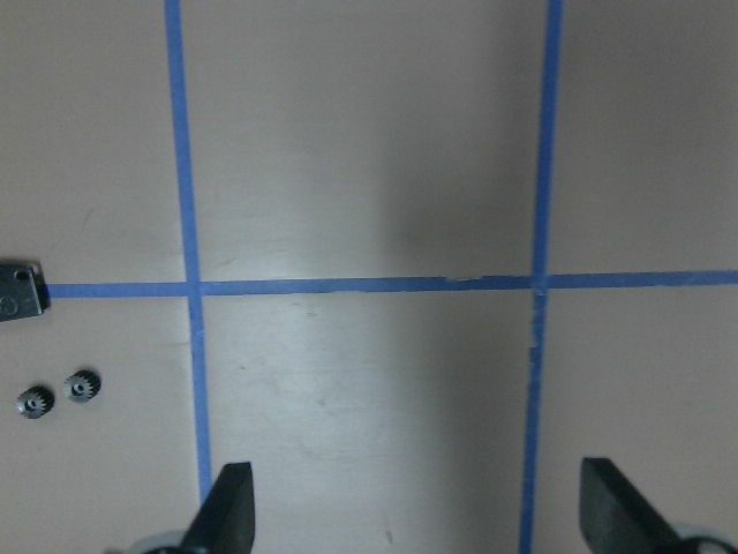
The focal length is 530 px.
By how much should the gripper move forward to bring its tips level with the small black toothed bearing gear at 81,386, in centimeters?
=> 22.2 centimetres.
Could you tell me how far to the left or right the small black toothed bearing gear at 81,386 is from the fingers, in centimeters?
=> 22.5 centimetres left.
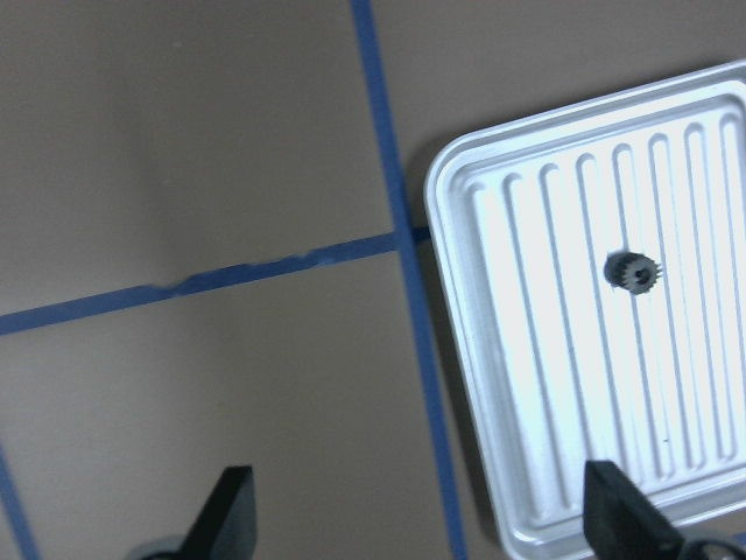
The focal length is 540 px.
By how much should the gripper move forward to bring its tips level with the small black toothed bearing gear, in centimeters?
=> 14.5 centimetres.
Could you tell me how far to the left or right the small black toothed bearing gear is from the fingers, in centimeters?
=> 12.8 centimetres right.
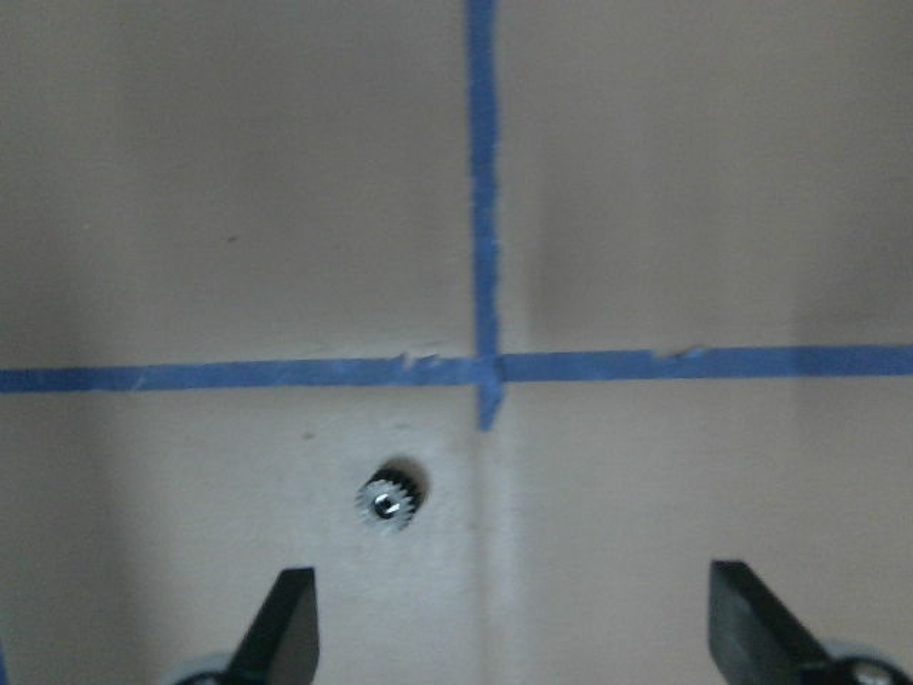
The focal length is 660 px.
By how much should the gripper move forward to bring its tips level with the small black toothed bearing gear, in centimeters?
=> 11.0 centimetres.
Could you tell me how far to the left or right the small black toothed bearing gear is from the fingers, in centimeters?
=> 4.1 centimetres left.
